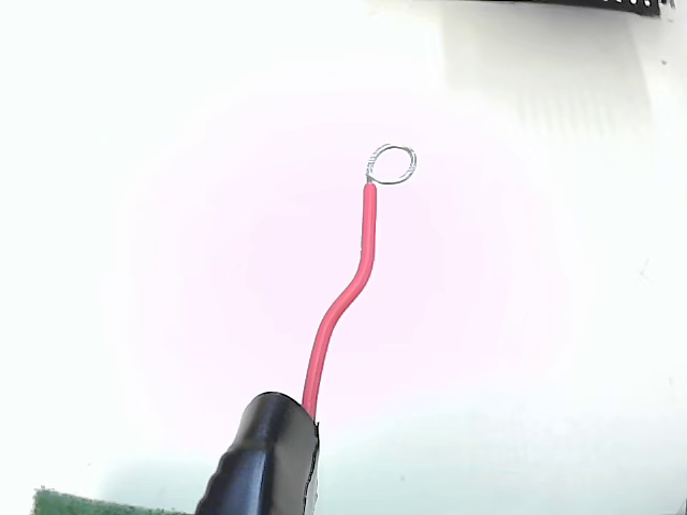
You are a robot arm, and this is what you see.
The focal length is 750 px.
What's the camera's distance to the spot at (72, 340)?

10.1 in

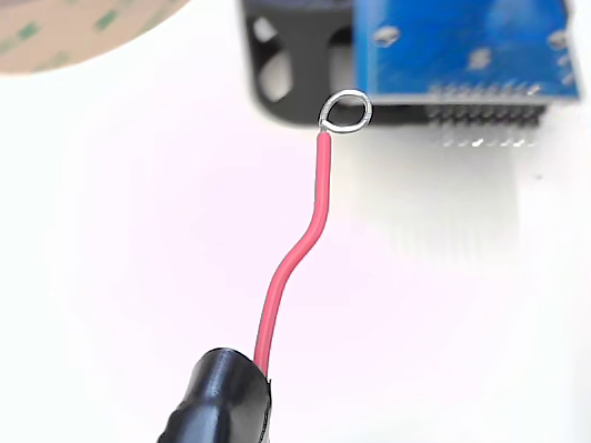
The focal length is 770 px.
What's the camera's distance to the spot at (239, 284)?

13.0 in

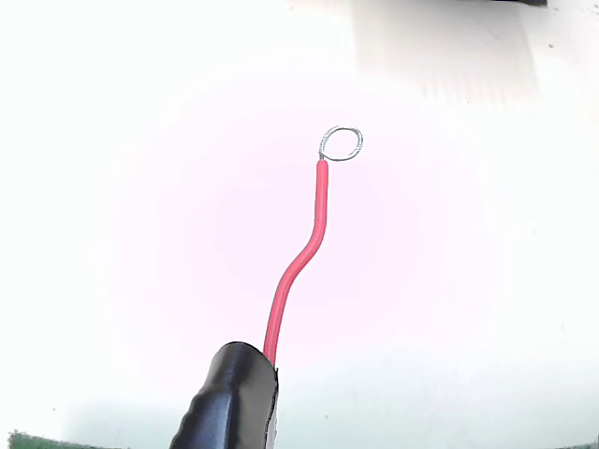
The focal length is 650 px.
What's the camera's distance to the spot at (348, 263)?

9.9 in

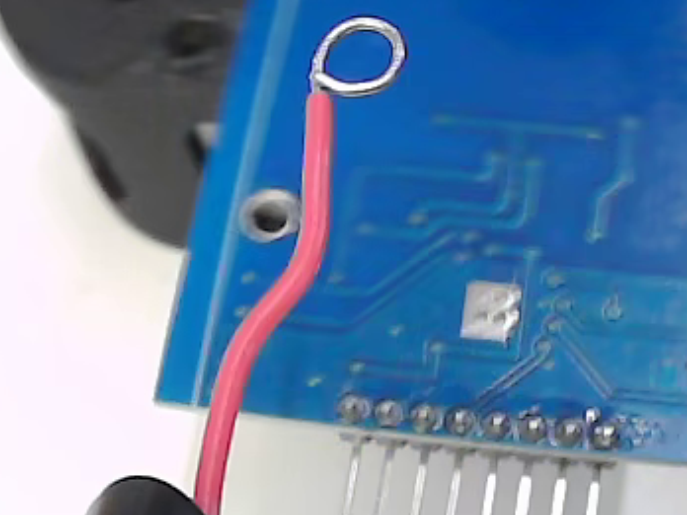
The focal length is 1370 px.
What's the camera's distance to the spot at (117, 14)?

9.2 in

